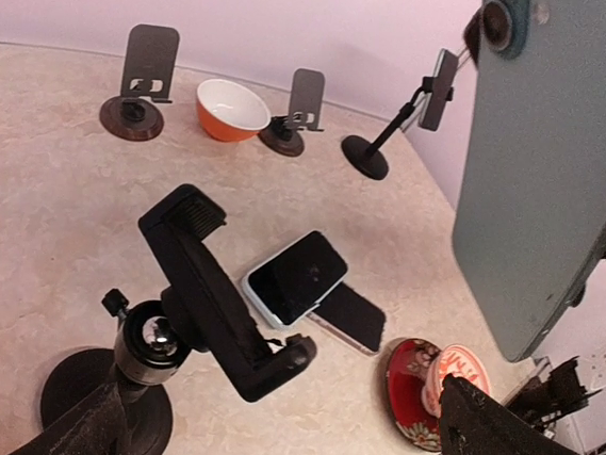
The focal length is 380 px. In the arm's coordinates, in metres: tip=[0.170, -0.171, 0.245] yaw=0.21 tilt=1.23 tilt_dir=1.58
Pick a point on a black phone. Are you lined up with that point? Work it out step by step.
Black phone: at (344, 312)
Spot straight below the gripper: (141, 454)
Gap right in the picture ~ 0.219 m
Gap up in the picture ~ 0.187 m
Picture right, in the arm's axes = (cos(yaw), sin(yaw)) = (cos(0.21), sin(0.21)) = (0.978, 0.208)
Picture up, in the arm's axes = (-sin(yaw), cos(yaw)) = (-0.208, 0.978)
Move = gap right * picture right + gap up * picture up = 0.219 * (0.978, 0.208) + 0.187 * (-0.208, 0.978) = (0.175, 0.228) m
New position = tip + move = (0.170, -0.171) + (0.175, 0.228) = (0.345, 0.057) m
Distance to move = sqrt(0.175**2 + 0.228**2) = 0.287 m
Lined up (within 0.02 m)? 0.287 >= 0.02, so no
